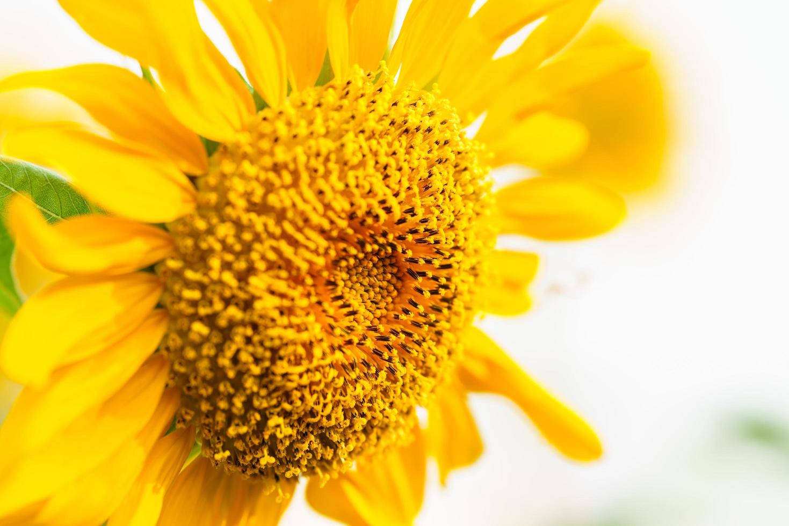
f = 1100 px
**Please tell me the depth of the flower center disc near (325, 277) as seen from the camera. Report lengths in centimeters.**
25.3 cm

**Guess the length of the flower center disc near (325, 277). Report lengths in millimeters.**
97 mm

